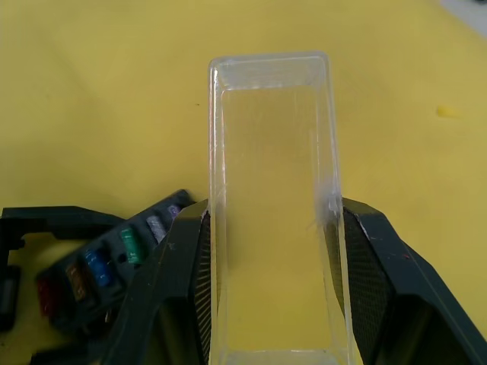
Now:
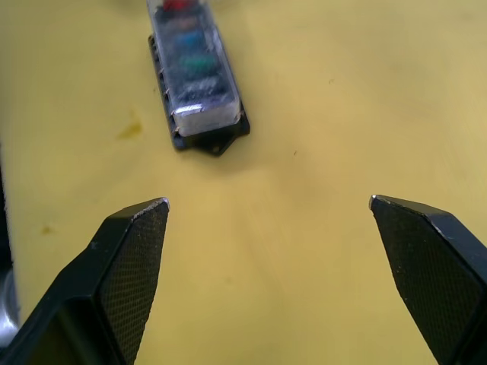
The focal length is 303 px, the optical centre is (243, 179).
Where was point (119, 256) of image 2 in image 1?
on the gripper
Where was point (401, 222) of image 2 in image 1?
on the gripper
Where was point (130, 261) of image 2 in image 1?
on the gripper
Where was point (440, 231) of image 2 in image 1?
on the gripper
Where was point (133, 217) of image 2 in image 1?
on the gripper
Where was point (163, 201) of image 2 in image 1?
on the gripper
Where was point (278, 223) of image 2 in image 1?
out of view
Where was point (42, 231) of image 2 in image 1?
out of view
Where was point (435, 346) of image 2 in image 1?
on the gripper
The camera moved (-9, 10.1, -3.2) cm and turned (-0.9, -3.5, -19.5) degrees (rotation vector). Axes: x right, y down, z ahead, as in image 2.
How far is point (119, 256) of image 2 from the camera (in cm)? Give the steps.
Match in image 1: it moves with the camera, so can't triangulate
Estimated depth ≈ 6.5 cm
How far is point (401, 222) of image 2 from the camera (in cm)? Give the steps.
Match in image 1: it moves with the camera, so can't triangulate
Estimated depth ≈ 8.5 cm
